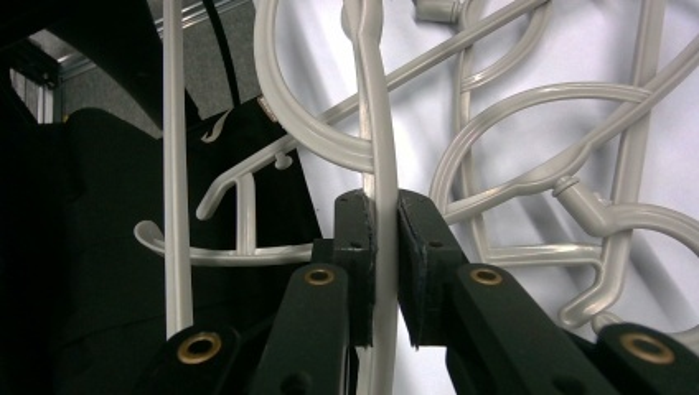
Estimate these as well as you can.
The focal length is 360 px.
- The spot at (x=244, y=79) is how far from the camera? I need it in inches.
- 39.5 inches
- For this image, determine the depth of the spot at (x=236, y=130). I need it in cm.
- 35.8 centimetres
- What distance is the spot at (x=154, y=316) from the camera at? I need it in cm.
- 21.7 centimetres
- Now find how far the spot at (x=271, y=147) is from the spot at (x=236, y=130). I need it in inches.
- 6.5 inches
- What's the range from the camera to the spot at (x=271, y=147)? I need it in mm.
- 212 millimetres
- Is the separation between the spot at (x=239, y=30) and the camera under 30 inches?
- nope
